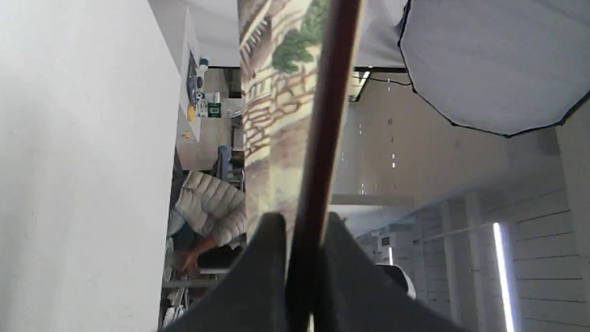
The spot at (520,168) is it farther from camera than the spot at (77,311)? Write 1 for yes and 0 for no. 1
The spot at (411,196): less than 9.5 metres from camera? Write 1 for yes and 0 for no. 1
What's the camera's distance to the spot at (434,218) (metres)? 5.70 metres
